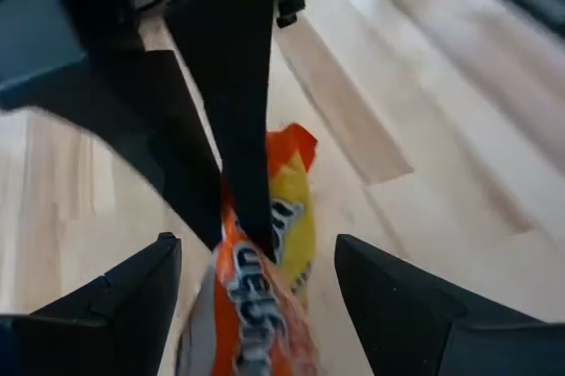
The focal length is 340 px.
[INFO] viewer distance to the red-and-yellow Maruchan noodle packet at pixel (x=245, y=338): 8 centimeters
